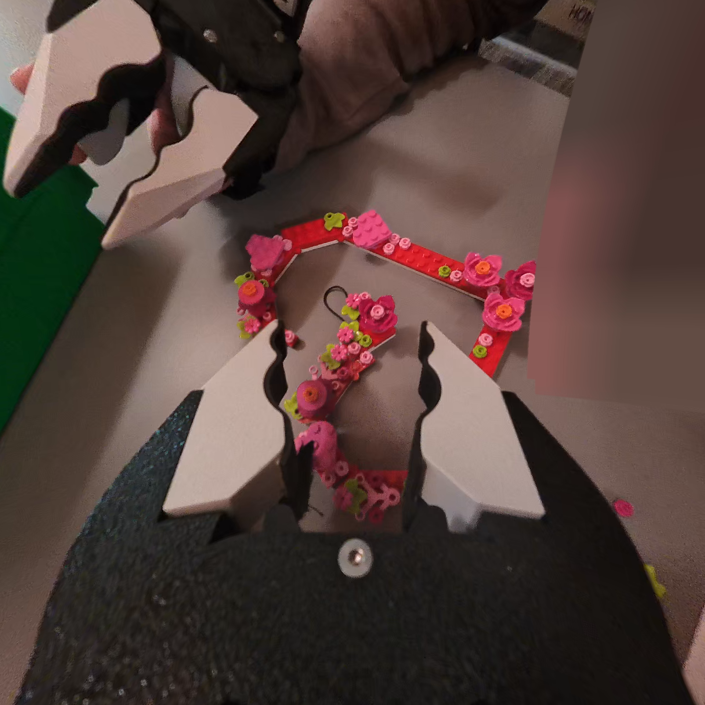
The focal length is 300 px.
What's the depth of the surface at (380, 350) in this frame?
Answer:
187 mm.
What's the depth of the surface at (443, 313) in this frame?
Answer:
191 mm.
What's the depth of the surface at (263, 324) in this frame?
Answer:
189 mm.
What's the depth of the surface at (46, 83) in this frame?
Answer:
113 mm.
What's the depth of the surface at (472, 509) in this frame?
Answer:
62 mm.
